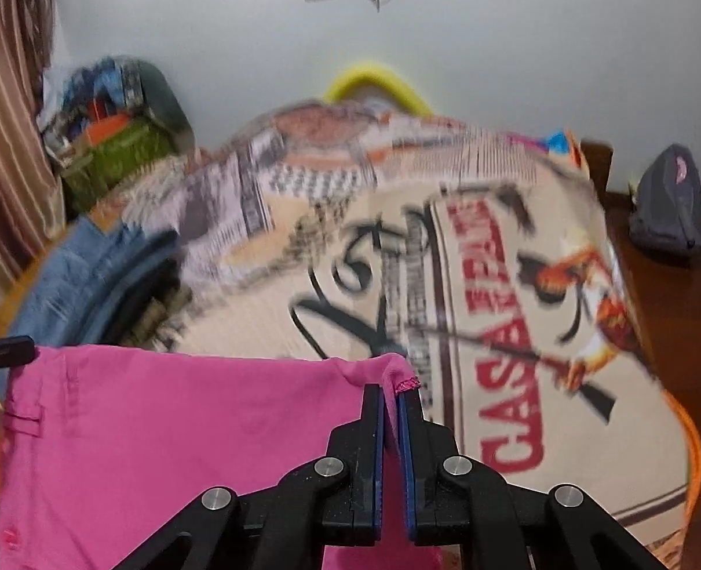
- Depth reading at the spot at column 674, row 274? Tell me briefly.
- 851 mm.
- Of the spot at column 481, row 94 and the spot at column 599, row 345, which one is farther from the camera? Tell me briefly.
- The spot at column 481, row 94, I'd say.
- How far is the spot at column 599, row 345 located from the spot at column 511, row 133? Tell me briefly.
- Just about 1231 mm.
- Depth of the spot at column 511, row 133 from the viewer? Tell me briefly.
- Close to 1170 mm.
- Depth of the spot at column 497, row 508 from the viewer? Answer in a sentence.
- The spot at column 497, row 508 sits about 56 mm away.
